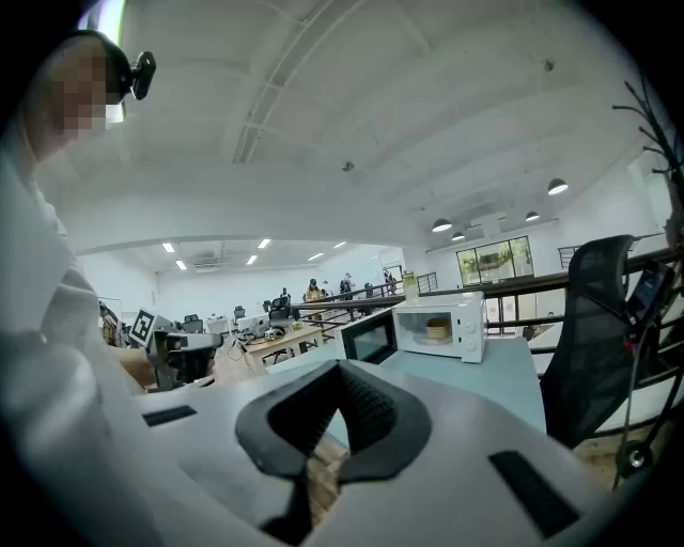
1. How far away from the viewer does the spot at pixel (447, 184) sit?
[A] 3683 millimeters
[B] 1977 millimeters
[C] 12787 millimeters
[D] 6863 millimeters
[A]
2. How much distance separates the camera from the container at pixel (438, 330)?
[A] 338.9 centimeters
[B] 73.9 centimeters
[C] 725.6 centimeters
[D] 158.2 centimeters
[B]
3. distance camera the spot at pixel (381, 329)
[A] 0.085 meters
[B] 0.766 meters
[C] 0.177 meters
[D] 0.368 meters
[B]
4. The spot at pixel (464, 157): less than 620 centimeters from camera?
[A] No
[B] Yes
[B]
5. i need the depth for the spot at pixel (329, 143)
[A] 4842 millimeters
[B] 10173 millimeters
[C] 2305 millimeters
[C]
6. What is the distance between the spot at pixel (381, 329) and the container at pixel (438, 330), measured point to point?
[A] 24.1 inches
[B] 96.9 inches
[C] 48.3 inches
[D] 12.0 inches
[D]
